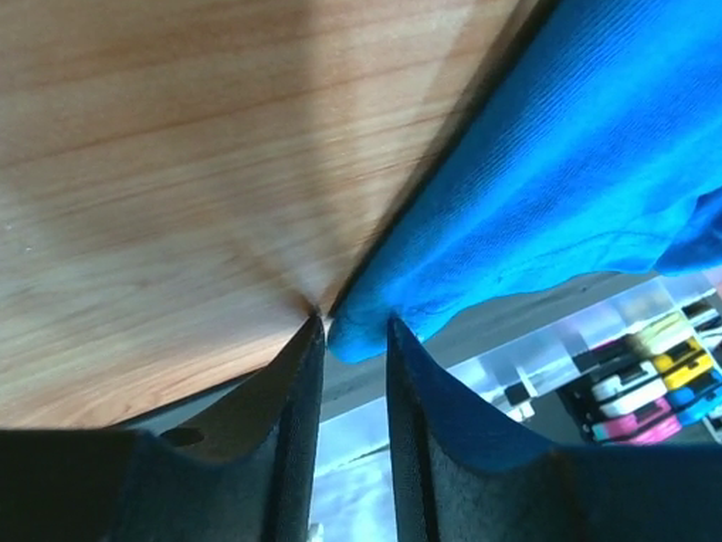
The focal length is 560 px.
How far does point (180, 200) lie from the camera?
2.97 inches

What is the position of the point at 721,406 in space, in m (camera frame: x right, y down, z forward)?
(2.533, 0.952, 3.901)

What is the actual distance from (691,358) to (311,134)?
4.460 meters

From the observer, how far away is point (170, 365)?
133 mm

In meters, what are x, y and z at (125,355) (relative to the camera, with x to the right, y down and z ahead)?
(-0.049, 0.018, 0.115)

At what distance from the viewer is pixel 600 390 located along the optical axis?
3.855m

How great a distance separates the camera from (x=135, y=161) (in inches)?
2.53

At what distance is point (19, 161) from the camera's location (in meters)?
0.057

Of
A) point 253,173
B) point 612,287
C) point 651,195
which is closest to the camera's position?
point 253,173

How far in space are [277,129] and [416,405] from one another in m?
0.047

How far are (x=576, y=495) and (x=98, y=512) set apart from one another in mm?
27

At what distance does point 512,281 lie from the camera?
0.164 meters

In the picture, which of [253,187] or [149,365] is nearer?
[253,187]

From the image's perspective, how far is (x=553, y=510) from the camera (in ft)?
0.107

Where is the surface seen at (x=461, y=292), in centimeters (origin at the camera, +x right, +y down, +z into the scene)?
(2.6, 0.6, 14.3)

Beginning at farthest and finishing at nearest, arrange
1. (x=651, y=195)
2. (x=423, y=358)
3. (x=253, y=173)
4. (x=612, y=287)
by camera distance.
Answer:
(x=612, y=287) → (x=651, y=195) → (x=423, y=358) → (x=253, y=173)

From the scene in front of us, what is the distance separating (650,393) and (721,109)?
423.8 centimetres

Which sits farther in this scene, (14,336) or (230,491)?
(14,336)

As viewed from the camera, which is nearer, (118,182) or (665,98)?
(118,182)

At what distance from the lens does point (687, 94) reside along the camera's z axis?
90 mm

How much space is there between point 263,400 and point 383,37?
57 mm

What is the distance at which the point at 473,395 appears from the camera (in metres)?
0.093
